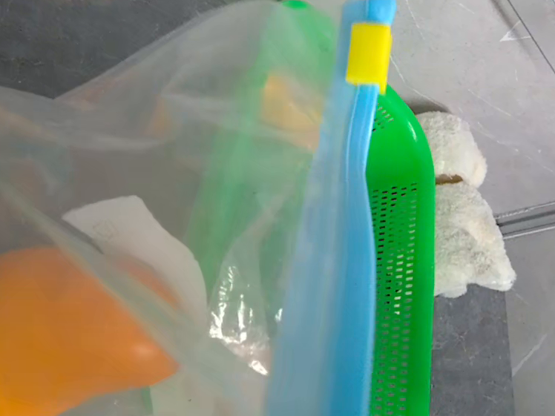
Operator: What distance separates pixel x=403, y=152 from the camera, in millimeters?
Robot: 552 millimeters.
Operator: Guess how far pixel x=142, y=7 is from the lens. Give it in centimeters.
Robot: 44.6 centimeters.
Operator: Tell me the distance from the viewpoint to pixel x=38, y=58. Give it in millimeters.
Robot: 374 millimeters.
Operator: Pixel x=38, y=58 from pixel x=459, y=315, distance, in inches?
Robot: 24.2 inches.
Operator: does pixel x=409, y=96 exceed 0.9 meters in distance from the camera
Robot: No.
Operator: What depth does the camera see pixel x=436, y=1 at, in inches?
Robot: 20.7 inches.
